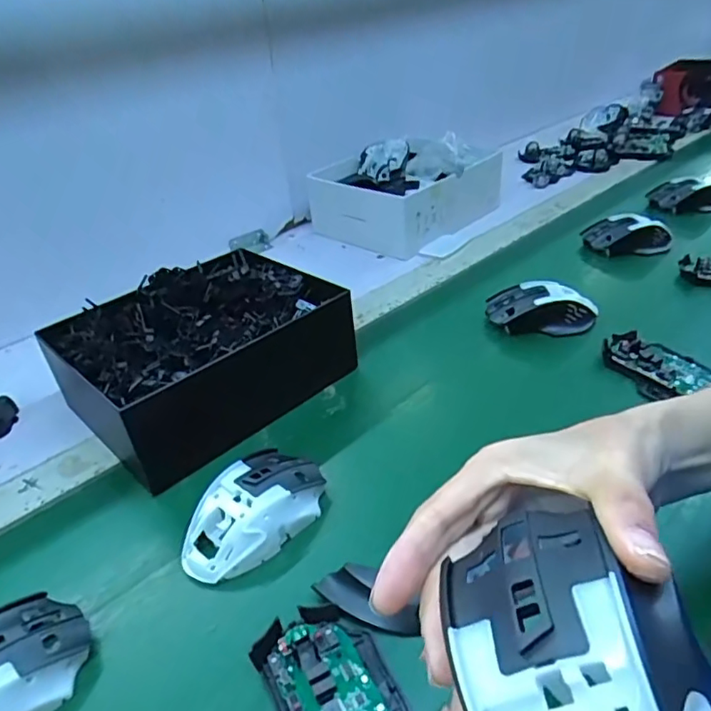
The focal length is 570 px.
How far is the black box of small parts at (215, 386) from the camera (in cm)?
54.6
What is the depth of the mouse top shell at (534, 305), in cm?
60.8
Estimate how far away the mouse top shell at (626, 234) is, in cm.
73.6
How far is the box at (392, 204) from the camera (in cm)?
88.6
